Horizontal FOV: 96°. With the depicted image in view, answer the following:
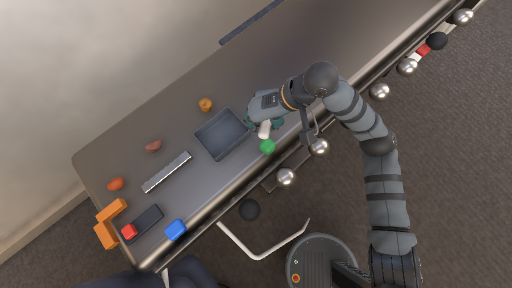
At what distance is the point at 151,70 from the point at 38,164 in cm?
91.0

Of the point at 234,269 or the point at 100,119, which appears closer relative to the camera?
the point at 100,119

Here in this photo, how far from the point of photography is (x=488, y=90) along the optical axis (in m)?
1.956

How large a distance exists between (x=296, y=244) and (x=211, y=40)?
4.972 feet

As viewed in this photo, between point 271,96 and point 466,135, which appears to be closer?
point 271,96

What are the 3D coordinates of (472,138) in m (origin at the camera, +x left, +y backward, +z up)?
(-1.716, -1.831, 0.044)

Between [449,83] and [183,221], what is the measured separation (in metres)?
2.421

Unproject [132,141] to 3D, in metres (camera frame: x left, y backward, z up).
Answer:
(0.430, -0.804, 0.009)

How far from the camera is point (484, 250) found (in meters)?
1.574

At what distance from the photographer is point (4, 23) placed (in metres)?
0.891

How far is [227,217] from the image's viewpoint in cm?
175.8

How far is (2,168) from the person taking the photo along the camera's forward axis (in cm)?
130.3

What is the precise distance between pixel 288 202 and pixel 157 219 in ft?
4.021

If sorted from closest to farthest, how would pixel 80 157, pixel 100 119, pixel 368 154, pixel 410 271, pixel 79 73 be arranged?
pixel 410 271 < pixel 368 154 < pixel 80 157 < pixel 79 73 < pixel 100 119

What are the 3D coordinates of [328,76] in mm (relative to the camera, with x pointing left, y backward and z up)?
(-119, -380, 111)

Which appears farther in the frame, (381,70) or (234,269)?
(234,269)

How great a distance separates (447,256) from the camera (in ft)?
5.175

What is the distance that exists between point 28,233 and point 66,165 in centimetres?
64.7

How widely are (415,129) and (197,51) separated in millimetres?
1820

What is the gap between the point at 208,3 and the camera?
1433 mm

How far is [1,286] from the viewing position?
5.593 ft

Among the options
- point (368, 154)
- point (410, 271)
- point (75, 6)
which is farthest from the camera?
point (75, 6)

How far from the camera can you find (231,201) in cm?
70.5
